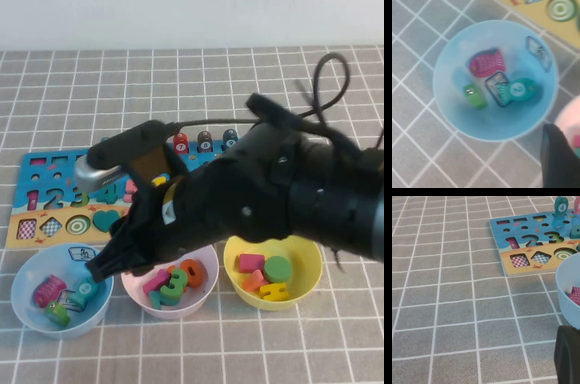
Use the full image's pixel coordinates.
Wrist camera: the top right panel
Q: Find out if the blue bowl located at column 445, row 78 is farther than 510 millimeters from the camera
(Y/N)
A: N
Q: What's the camera depth reading for the teal fish located at column 517, row 89? [mm]
A: approx. 248 millimeters
Q: What distance separates the pink fish located at column 486, row 62 from the blue bowl located at column 445, row 78? [mm]
A: approx. 49 millimeters
Q: How far off is the pink fish located at column 486, row 62 from whoever took this picture? [mm]
A: approx. 266 millimeters
